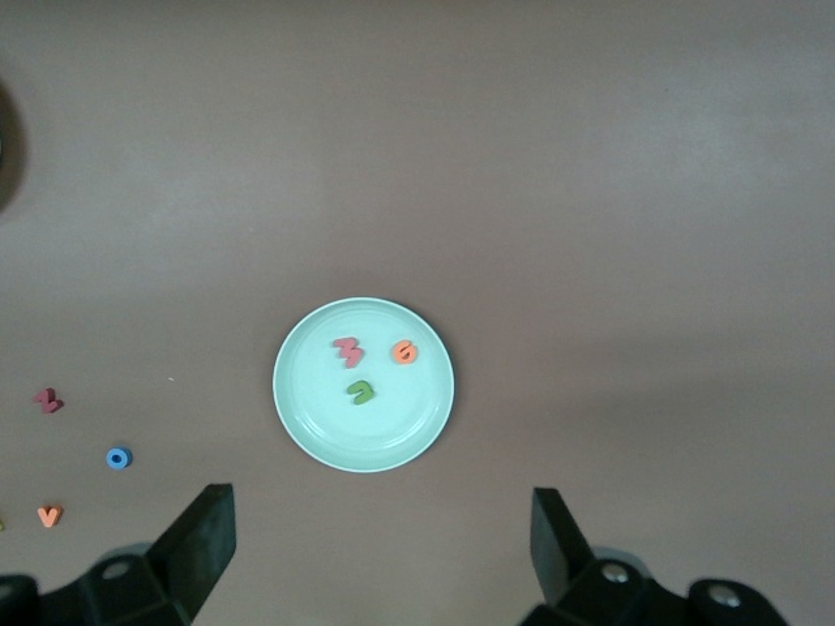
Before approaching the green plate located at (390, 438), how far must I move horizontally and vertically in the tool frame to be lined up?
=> 20mm left, then 131mm down.
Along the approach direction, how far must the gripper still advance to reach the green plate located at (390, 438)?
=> About 406mm.
